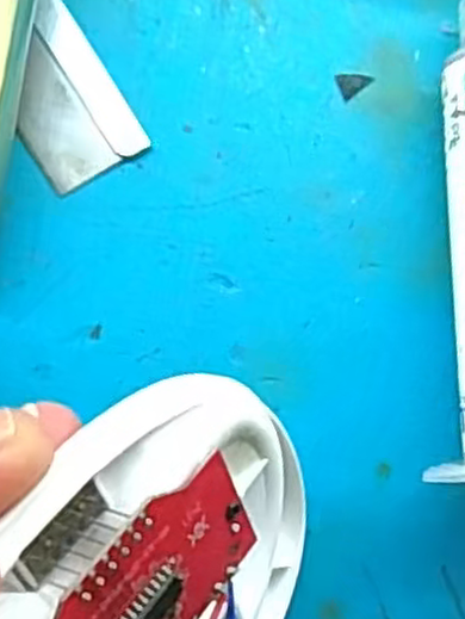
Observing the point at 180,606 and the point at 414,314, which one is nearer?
the point at 180,606

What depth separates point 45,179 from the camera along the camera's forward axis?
6.44 inches

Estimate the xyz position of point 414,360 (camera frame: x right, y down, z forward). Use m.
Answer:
(0.035, 0.010, 0.162)

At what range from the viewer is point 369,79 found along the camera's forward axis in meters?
0.17

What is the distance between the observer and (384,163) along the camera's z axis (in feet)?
0.55

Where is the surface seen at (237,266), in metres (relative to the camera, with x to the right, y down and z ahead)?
(0.001, -0.008, 0.164)

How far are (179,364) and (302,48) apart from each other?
2.51 inches

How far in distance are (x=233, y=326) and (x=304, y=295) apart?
0.58 inches

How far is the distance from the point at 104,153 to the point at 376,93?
2.06 inches

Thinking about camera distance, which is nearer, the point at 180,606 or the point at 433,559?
the point at 180,606

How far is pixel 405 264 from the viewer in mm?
164

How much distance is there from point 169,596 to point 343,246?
79 millimetres

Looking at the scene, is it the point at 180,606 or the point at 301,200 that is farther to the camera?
the point at 301,200

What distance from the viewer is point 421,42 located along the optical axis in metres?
0.17

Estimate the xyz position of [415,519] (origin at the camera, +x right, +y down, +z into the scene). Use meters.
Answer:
(0.035, 0.040, 0.159)

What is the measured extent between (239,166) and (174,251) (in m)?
0.02

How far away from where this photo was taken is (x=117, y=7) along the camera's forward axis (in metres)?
0.17

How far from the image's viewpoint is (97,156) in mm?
164

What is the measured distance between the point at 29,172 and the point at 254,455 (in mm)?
67

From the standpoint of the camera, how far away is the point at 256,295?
0.535 feet

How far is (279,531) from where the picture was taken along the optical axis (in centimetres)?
14.9
